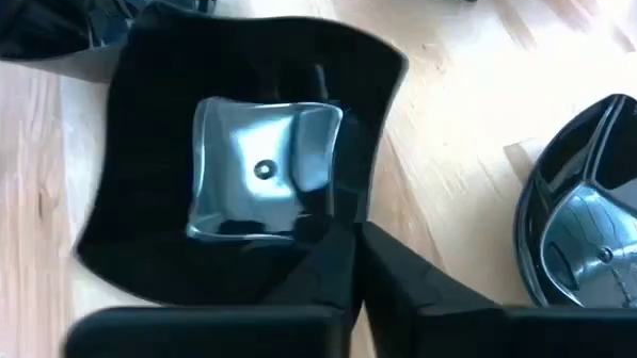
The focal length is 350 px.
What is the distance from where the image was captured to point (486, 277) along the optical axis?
0.127 metres

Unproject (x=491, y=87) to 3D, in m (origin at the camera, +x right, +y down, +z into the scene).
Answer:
(0.079, -0.042, 0.155)

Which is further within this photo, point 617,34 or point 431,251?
point 617,34

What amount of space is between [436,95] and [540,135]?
0.156 feet

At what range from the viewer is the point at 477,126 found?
0.149 metres

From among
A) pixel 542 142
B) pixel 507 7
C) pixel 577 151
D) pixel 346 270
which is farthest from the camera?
pixel 507 7

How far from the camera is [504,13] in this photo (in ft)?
0.560

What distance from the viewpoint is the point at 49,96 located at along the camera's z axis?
156 millimetres

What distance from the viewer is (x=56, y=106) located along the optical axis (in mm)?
154

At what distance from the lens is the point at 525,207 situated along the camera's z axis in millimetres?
113

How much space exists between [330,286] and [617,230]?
12.8 cm

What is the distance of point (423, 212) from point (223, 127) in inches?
3.44

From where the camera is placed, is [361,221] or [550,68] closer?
[361,221]

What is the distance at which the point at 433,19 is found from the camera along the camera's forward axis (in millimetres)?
169

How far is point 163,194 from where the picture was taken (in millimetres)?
138

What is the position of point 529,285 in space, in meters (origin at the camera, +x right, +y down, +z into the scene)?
(0.066, 0.033, 0.106)

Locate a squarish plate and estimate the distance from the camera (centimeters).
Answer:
(260, 166), 13.9 centimeters

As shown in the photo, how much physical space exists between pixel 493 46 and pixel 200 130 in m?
0.142
